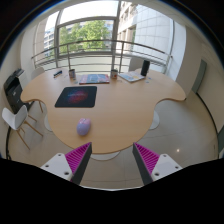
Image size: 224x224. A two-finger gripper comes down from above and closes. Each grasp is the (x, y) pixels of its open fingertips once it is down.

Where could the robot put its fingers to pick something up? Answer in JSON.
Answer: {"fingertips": [[75, 128], [92, 126]]}

